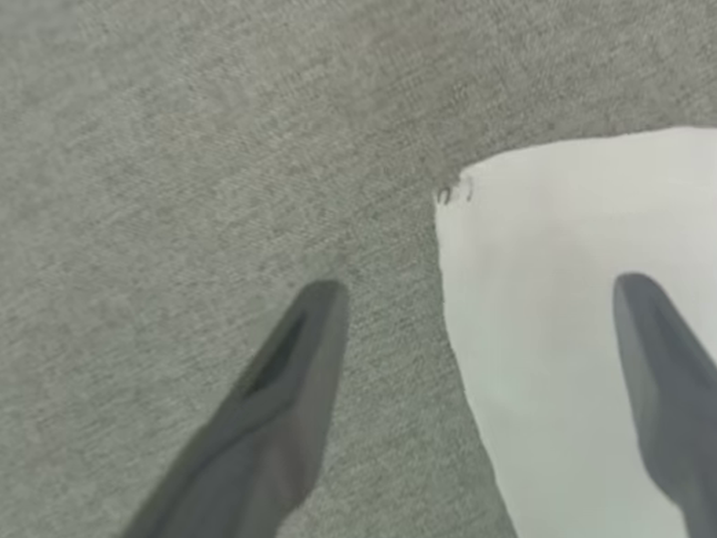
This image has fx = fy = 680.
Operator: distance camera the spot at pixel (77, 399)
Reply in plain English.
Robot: The range from the camera to the spot at pixel (77, 399) is 0.172 m.
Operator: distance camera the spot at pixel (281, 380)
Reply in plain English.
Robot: The range from the camera to the spot at pixel (281, 380) is 0.090 m.
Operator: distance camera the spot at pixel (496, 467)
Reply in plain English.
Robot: The range from the camera to the spot at pixel (496, 467) is 0.147 m.
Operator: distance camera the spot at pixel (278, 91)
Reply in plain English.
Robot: The range from the camera to the spot at pixel (278, 91) is 0.160 m.
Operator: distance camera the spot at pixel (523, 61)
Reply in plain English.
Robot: The range from the camera to the spot at pixel (523, 61) is 0.145 m.
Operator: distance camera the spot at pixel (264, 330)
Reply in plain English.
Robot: The range from the camera to the spot at pixel (264, 330) is 0.160 m.
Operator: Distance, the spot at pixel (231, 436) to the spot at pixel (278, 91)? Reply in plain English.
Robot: The spot at pixel (278, 91) lies at a distance from the spot at pixel (231, 436) of about 0.098 m.
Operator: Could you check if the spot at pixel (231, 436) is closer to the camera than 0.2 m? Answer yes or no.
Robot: yes
